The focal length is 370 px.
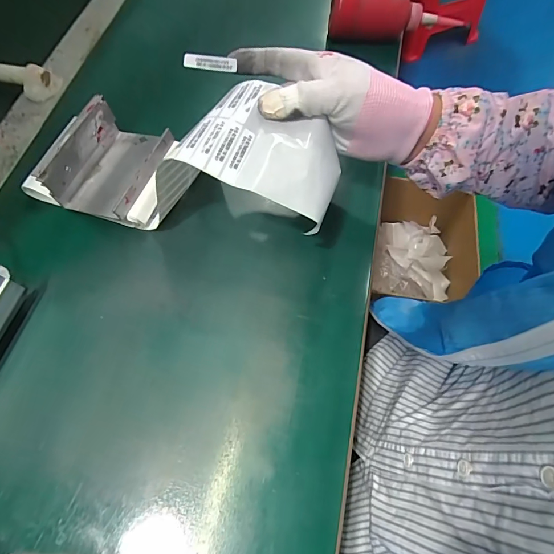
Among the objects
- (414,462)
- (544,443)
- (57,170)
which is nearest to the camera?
(544,443)

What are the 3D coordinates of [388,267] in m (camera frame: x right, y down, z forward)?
(0.291, -0.025, 0.973)

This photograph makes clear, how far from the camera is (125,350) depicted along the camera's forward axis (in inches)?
12.96

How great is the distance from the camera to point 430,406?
13.98 inches

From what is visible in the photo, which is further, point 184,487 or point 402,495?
point 402,495

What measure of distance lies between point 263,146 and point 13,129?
332mm

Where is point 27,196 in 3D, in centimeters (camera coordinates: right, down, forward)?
(-26.3, -8.5, 39.3)

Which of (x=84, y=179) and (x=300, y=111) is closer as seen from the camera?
(x=300, y=111)

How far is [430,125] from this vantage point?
0.966 ft

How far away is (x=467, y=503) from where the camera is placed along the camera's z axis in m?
0.26

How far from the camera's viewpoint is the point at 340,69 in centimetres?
28.8

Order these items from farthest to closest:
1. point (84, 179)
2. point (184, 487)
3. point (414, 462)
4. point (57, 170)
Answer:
point (84, 179)
point (57, 170)
point (414, 462)
point (184, 487)

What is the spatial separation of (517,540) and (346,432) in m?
0.12

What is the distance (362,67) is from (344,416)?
27.6cm

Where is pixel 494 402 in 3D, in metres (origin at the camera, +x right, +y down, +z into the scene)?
(0.165, 0.095, 0.283)

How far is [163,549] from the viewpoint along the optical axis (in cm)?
26.1

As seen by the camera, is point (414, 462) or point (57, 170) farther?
point (57, 170)

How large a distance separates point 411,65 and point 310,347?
5.484 ft

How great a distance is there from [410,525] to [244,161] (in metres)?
0.33

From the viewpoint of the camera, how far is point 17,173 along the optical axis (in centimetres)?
41.1

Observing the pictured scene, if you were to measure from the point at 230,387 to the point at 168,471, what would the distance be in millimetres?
77

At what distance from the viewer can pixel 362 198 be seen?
0.39 metres

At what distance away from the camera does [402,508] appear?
0.32 m
